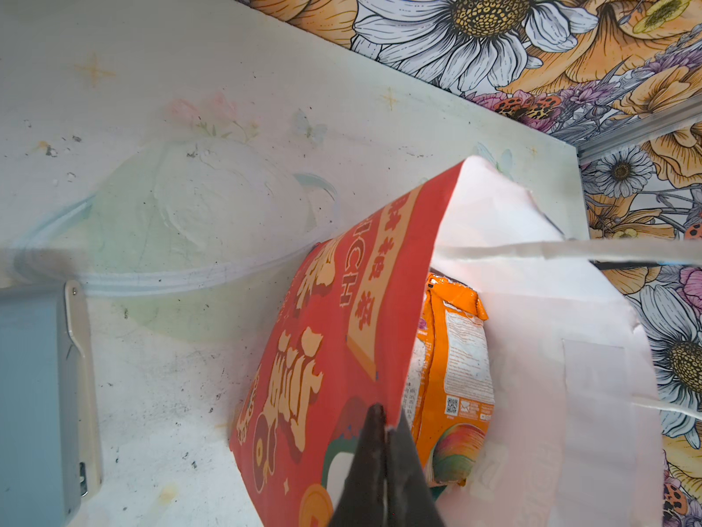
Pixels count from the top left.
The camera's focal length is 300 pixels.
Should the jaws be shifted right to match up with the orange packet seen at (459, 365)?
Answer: Yes.
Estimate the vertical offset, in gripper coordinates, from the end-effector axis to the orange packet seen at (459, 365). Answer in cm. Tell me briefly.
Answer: It's 8.4 centimeters down in the gripper's frame.
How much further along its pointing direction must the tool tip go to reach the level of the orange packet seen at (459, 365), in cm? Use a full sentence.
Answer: Measured along the approach axis, the fingertips are short of the orange packet seen at (459, 365) by 10.4 centimeters.
